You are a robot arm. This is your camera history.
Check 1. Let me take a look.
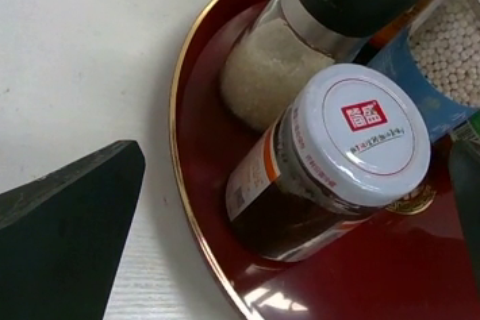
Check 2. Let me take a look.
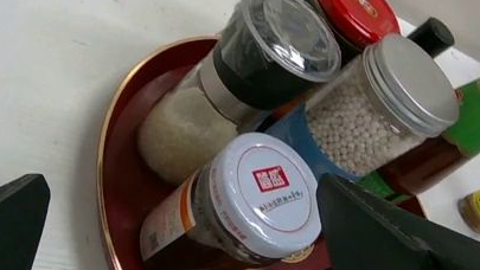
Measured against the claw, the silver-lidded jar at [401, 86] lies right.
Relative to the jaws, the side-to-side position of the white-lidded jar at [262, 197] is 36 mm right.
